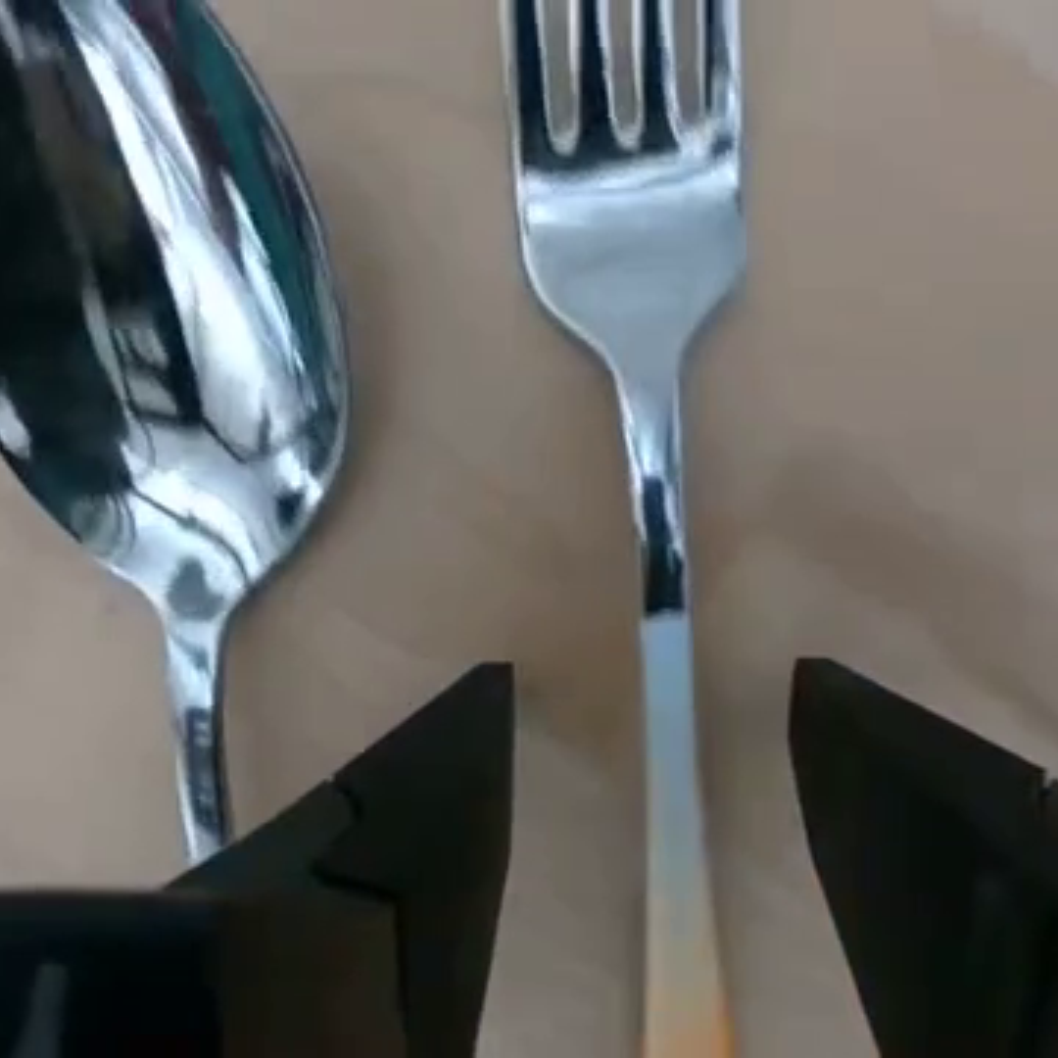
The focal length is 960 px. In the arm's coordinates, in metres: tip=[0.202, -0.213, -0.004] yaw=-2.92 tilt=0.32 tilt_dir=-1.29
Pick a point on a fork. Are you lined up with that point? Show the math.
Fork: at (627, 186)
Where the gripper would land: (648, 695)
Error right in the picture ≈ -0.003 m
Error up in the picture ≈ 0.057 m
Picture right, in the arm's axes = (cos(yaw), sin(yaw)) = (cos(-2.92), sin(-2.92)) = (-0.976, -0.220)
Picture up, in the arm's axes = (-sin(yaw), cos(yaw)) = (0.220, -0.976)
Move = error right × picture right + error up × picture up = -0.003 × (-0.976, -0.220) + 0.057 × (0.220, -0.976) = (0.015, -0.055) m
Goal = tip + move = (0.202, -0.213) + (0.015, -0.055) = (0.217, -0.268) m
Distance to move = √(0.015² + (-0.055)²) = 0.057 m
Lined up (within 0.02 m)? 0.057 ≥ 0.02, so no
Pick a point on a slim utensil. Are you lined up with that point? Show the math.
Slim utensil: at (119, 218)
Where the gripper would land: (648, 695)
Error right in the picture ≈ -0.053 m
Error up in the picture ≈ 0.050 m
Picture right, in the arm's axes = (cos(yaw), sin(yaw)) = (cos(-2.92), sin(-2.92)) = (-0.976, -0.220)
Picture up, in the arm's axes = (-sin(yaw), cos(yaw)) = (0.220, -0.976)
Move = error right × picture right + error up × picture up = -0.053 × (-0.976, -0.220) + 0.050 × (0.220, -0.976) = (0.063, -0.037) m
Goal = tip + move = (0.202, -0.213) + (0.063, -0.037) = (0.265, -0.250) m
Distance to move = √(0.063² + (-0.037)²) = 0.073 m
Lined up (within 0.02 m)? 0.073 ≥ 0.02, so no
